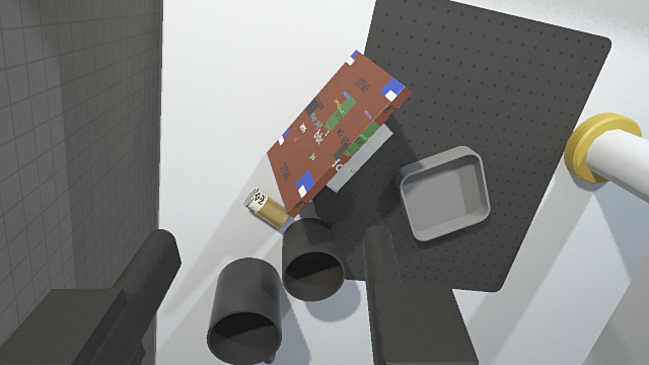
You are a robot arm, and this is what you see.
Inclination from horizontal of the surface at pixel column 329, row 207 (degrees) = 0
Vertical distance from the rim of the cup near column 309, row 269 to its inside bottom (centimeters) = 7.3
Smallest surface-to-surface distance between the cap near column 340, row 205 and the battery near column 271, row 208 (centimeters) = 3.0
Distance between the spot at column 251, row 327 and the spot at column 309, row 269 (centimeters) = 10.7
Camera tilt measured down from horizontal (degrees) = 65
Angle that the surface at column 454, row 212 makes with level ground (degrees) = 1
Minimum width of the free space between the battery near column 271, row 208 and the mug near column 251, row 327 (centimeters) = 6.1
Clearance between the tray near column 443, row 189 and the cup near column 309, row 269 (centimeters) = 9.5
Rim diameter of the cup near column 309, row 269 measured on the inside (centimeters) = 6.7
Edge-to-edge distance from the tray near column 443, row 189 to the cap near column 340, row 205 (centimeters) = 5.7
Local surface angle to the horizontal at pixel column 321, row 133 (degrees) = 78
